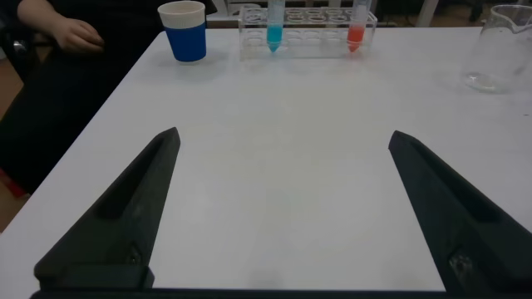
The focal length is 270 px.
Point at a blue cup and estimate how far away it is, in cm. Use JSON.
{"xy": [181, 13], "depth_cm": 46.5}
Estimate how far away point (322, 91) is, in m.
0.425
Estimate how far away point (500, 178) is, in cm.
29.7
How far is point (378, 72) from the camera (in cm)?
46.8
